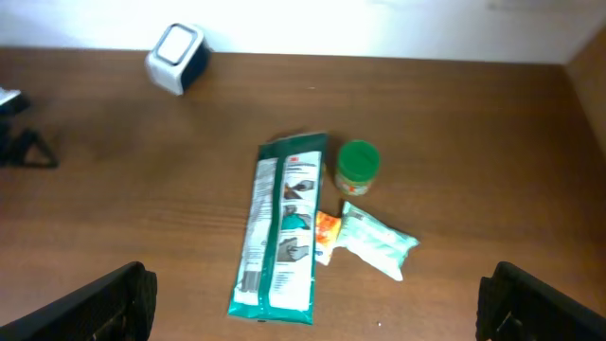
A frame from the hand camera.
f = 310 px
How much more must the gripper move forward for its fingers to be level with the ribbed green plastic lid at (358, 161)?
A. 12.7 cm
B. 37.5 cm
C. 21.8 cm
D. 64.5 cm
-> B
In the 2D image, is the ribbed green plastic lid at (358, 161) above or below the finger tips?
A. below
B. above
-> B
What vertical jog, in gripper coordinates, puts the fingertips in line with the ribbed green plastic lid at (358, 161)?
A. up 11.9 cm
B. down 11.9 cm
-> B
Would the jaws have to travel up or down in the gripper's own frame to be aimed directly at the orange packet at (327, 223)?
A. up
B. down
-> B
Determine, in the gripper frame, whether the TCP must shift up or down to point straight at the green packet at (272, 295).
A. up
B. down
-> B
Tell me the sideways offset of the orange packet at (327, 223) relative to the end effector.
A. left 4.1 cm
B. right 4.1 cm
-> B
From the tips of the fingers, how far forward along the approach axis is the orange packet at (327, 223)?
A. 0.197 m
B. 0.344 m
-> B
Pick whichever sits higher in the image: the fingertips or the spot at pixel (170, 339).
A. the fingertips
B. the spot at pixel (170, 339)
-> A
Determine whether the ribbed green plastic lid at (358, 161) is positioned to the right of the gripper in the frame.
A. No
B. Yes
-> B
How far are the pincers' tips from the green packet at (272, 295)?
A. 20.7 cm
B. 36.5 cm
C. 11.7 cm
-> B
